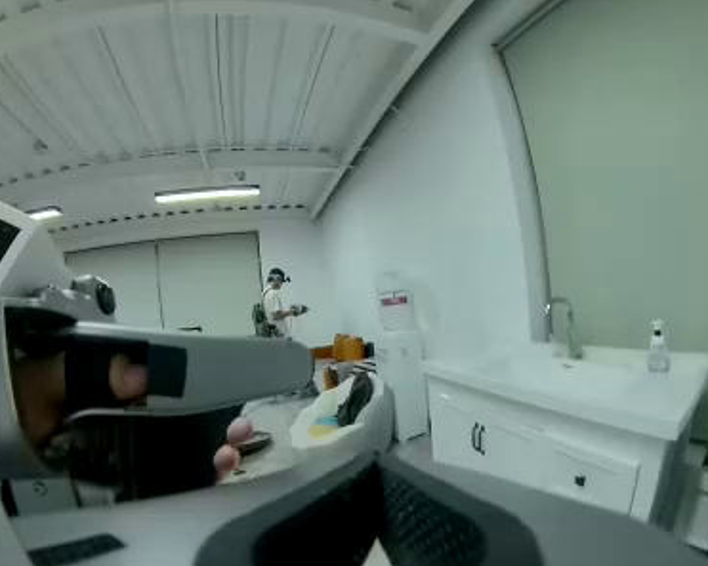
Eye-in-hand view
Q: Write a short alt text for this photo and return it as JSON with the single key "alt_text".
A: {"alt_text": "Wide-angle view of a white room with a sink cabinet on the right, a water dispenser, and a person standing in the background."}
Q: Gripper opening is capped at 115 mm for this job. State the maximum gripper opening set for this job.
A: 115 mm
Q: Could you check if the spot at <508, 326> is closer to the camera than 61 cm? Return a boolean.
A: False
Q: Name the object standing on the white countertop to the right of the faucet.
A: a clear pump bottle
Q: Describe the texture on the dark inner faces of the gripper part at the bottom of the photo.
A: The dark inner faces have a fine, grid-like raised texture.
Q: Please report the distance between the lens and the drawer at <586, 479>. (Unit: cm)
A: 52
